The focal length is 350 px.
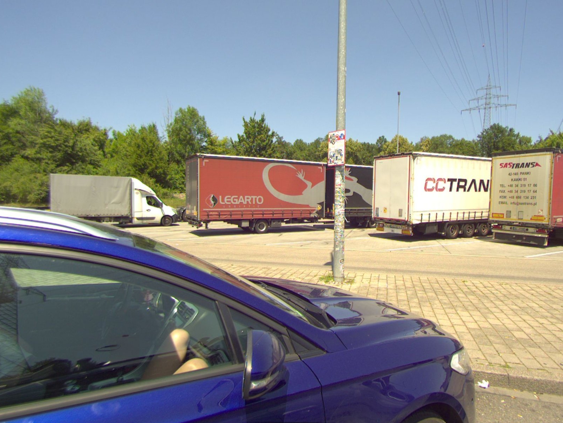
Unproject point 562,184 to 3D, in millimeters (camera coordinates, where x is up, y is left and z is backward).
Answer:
(1090, -12065, -14438)

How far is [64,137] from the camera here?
36.9 m

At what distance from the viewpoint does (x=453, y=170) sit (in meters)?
17.0

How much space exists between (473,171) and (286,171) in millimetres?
9941

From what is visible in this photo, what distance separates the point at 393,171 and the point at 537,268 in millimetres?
8256

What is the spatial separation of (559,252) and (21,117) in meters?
51.0

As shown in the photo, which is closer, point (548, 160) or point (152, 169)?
point (548, 160)

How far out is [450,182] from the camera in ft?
55.8

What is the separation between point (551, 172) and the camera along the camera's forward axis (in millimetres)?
13920

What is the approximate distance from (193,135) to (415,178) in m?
31.6

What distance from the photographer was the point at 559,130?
38.1m

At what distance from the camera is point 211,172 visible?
1774 centimetres

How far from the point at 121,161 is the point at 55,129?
7.24 metres

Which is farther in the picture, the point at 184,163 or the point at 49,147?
the point at 49,147

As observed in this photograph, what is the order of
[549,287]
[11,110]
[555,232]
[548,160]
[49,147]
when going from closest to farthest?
[549,287], [548,160], [555,232], [49,147], [11,110]

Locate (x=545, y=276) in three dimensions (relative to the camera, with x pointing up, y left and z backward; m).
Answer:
(-1.42, -5.96, -7.61)

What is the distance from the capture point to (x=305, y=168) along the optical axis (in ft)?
67.0

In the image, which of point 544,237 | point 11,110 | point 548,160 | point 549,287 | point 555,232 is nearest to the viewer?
point 549,287

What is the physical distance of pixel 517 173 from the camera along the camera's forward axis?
14836 mm

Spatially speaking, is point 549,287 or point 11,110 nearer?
point 549,287

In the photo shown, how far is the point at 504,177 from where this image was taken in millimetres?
15333

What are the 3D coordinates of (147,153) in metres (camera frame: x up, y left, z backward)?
(5.89, 14.25, -37.51)

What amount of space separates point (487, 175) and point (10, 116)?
2072 inches
